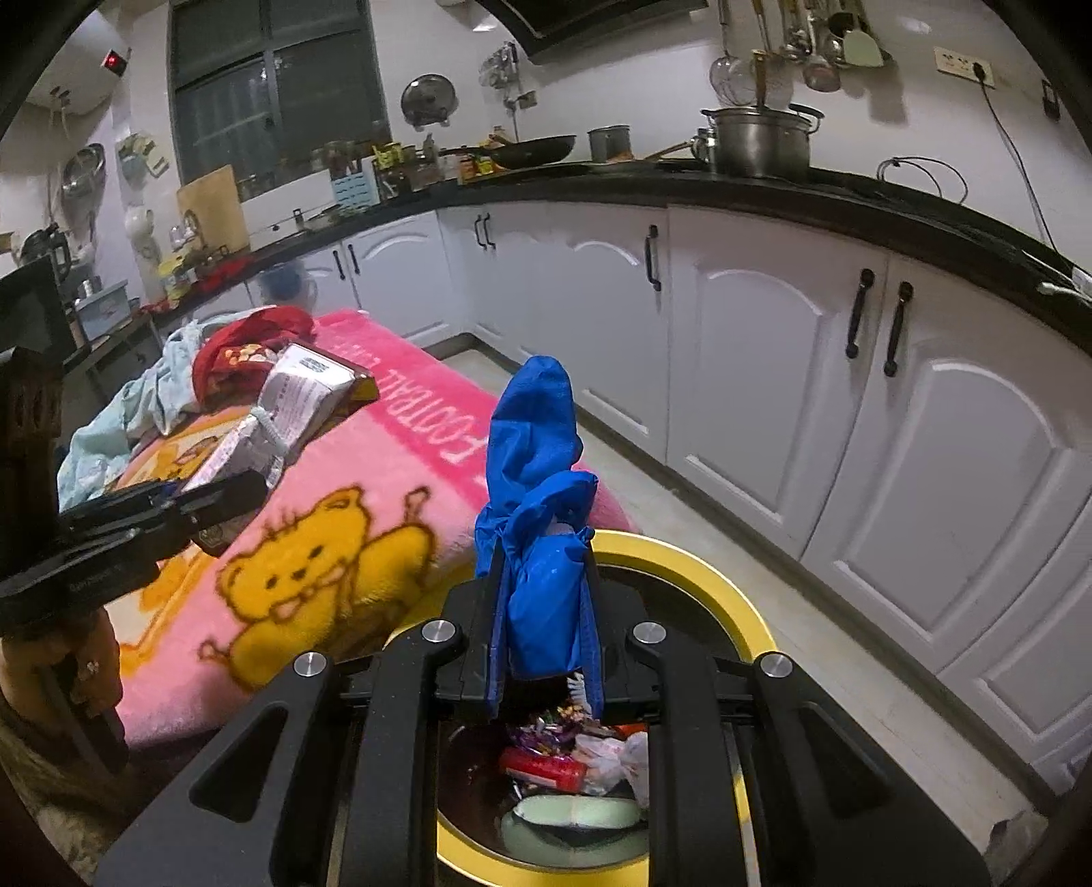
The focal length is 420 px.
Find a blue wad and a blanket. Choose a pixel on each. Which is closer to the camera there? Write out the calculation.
Blue wad: pixel (536, 512), depth ≈ 11.0 cm
Blanket: pixel (369, 522), depth ≈ 29.9 cm
Depths: 11.0 < 29.9
Closer: blue wad
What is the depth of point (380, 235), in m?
1.425
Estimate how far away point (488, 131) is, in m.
1.793
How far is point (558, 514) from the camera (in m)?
0.116
